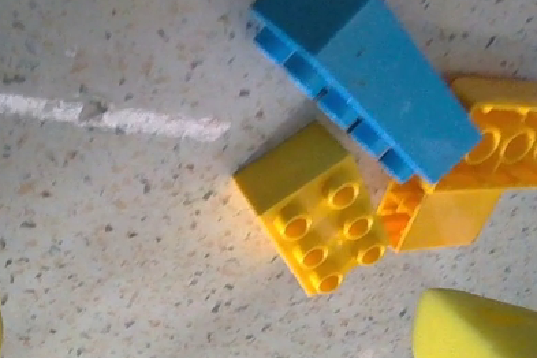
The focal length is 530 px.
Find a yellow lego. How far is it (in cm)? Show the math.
Location: (305, 190)
Opposite edges: (272, 239), (361, 181)
Apparent span = √((361 − 272)² + (239 − 181)²) = 106 px
True span ≈ 3.0 cm
Depth = focal length × true span / apparent span = 530 × 3.0 / 106 = 15.0 cm
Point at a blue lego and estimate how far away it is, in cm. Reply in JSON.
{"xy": [327, 29], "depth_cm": 11.1}
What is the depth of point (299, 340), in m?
0.222
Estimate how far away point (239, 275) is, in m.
0.187
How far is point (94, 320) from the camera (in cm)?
17.4
